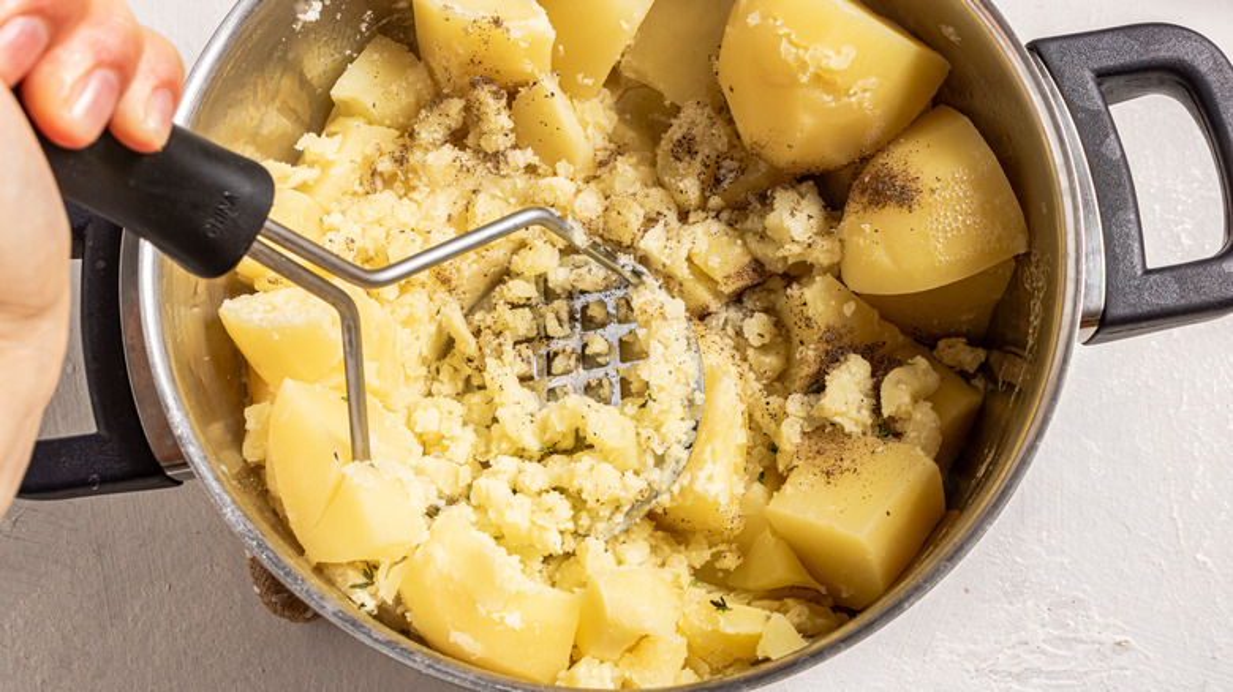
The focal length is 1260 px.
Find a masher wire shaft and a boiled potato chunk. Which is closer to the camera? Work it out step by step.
Masher wire shaft: pixel (394, 277), depth ~ 31.2 cm
Boiled potato chunk: pixel (713, 451), depth ~ 35.5 cm
Compare the depths: 31.2 < 35.5
Answer: masher wire shaft
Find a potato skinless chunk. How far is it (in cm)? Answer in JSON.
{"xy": [930, 210], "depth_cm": 34.0}
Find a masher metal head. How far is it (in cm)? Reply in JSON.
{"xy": [546, 349], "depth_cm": 37.7}
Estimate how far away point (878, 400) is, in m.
0.362
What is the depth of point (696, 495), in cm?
35.0
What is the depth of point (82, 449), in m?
0.317
